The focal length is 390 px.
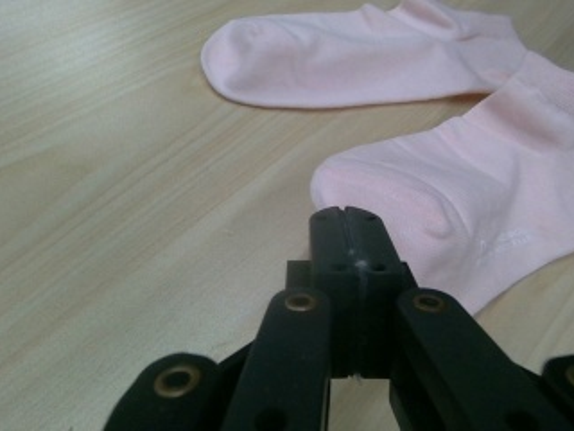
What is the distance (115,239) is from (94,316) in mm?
30

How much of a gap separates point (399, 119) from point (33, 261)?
0.561 feet

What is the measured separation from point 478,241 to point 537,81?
9.2 cm

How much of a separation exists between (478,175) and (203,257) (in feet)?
0.41

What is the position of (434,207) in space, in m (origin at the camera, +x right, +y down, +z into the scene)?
(0.050, -0.003, 0.128)

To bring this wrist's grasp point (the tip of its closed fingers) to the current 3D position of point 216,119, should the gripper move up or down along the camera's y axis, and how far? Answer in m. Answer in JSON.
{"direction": "up", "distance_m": 0.053}

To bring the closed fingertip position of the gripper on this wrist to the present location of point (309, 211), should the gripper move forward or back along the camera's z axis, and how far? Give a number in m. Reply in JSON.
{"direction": "forward", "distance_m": 0.052}

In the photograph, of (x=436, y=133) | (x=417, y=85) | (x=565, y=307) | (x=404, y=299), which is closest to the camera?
(x=404, y=299)

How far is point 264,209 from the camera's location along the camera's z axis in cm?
16.4

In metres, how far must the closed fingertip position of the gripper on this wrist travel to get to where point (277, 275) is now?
0.04

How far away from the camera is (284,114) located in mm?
191

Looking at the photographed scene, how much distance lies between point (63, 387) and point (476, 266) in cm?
15.2

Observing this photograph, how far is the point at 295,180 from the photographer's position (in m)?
0.17

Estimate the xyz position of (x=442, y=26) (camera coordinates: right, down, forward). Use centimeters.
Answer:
(9.8, -11.9, 23.8)

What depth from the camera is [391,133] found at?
191 mm

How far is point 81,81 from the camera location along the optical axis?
189 millimetres

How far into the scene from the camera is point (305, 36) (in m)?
0.20

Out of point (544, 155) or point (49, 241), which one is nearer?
point (49, 241)

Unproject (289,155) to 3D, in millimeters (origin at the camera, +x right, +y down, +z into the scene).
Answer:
(2, -28, 179)

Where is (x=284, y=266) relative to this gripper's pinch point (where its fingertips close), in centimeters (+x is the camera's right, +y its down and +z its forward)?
(-1.6, 1.2, 3.9)

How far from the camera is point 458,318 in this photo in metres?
0.07

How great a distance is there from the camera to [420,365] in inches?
2.38

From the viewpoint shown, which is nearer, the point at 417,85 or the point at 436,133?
the point at 436,133

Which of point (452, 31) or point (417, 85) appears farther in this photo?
point (452, 31)

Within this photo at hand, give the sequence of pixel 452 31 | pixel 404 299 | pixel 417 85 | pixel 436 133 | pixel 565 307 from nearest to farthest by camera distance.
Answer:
pixel 404 299 → pixel 565 307 → pixel 436 133 → pixel 417 85 → pixel 452 31

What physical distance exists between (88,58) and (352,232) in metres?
0.17

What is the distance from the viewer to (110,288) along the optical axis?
0.14m
